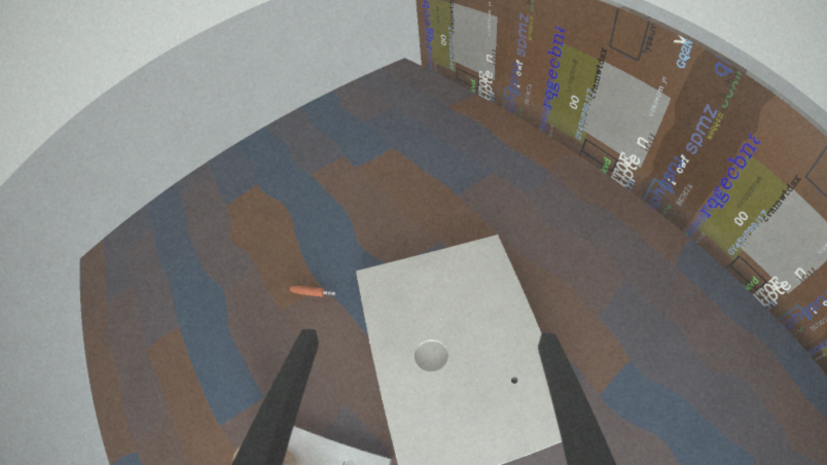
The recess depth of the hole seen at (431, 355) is 0.5 cm.
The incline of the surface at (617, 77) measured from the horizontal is 90°.
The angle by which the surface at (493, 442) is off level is 0°.
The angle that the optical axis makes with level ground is 54°.
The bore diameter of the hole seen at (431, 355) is 2.9 cm.
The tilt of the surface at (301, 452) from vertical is 90°.
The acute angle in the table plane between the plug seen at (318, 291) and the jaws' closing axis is 5°.
